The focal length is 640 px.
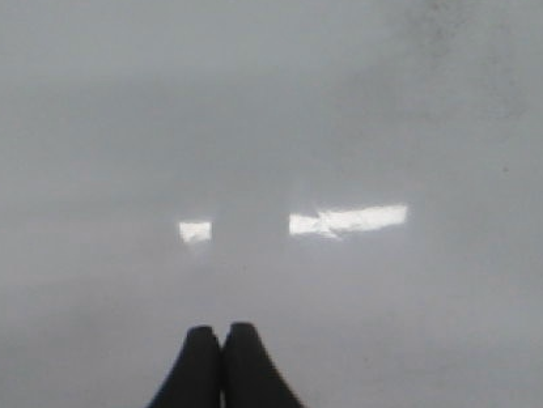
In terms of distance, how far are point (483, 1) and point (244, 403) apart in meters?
0.14

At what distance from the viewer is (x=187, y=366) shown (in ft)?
0.31

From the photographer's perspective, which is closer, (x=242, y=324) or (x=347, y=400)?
(x=242, y=324)

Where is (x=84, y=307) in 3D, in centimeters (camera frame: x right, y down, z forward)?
(-5.7, 3.2, 19.1)

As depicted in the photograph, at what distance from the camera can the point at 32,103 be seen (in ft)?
0.62

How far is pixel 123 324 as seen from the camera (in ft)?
0.63

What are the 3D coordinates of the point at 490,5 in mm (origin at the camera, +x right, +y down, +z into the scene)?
(61, -56, 186)

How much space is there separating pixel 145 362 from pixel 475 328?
0.10 metres

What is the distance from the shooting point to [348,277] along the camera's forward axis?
0.622ft

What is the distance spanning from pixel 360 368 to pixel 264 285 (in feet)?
0.12

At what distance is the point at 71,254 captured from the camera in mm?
191

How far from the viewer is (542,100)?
188 mm

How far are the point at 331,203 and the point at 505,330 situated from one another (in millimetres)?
61

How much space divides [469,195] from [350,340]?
5.4 centimetres

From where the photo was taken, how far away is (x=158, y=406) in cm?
8.4

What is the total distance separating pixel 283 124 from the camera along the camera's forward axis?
18.9cm

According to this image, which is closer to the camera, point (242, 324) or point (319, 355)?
point (242, 324)

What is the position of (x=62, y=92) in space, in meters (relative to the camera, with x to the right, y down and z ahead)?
(-0.063, -0.034, 0.189)

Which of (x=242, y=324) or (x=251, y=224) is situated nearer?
(x=242, y=324)

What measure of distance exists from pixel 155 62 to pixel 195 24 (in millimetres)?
16

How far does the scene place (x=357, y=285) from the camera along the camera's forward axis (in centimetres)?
19.0
